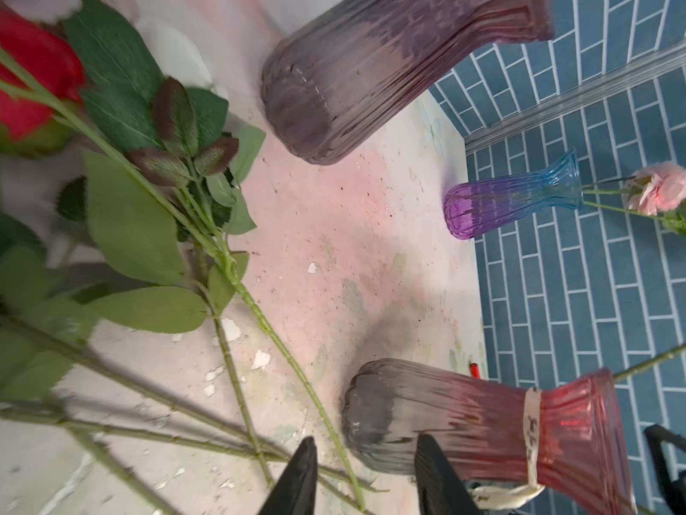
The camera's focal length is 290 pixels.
Should the robot move its gripper left or right to get away from the green stem near (98, 451)?
Answer:
Right.
Which way along the image's horizontal axis does the red vase near (361, 61) need to go to meet the green stem near (98, 451)? Reply with left or right.
Answer:
Left.
Which is it in the photo: is the red vase near (361, 61) up or down from the green stem near (98, 451)?
Answer:
Up.
With a forward move of 8.6cm, do the fingertips end up short of where they'd be level with the red vase near (361, 61)?
Answer:
Yes.
